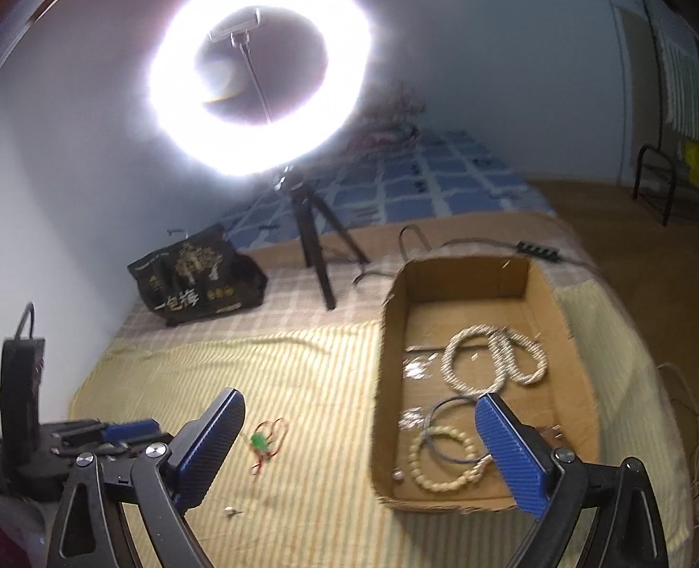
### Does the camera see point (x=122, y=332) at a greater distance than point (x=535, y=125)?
No.

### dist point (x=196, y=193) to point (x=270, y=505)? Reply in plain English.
Estimated: 96.0 centimeters.

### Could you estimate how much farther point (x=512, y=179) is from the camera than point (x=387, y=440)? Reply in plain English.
By about 46.8 centimeters.

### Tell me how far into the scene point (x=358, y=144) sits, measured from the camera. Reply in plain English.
Approximately 101.3 centimeters.

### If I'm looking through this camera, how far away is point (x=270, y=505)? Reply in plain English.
Maybe 20.6 centimeters.

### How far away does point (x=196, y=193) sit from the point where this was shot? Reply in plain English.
I'd estimate 87.0 centimeters.

